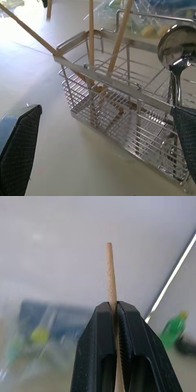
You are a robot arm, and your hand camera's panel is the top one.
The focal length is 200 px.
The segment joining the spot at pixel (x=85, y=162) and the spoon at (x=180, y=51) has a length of 7.7 in.
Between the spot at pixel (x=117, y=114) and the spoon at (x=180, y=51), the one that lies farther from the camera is the spot at pixel (x=117, y=114).
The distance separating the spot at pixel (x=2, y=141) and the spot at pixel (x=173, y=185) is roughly 9.8 in.
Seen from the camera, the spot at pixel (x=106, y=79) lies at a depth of 8.8 in.
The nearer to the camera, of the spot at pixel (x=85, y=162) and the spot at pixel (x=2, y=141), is the spot at pixel (x=2, y=141).
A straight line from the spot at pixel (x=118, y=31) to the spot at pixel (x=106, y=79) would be 3.1 in long.
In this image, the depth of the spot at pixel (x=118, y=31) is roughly 10.3 in.
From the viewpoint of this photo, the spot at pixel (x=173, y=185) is 10.1 in away.
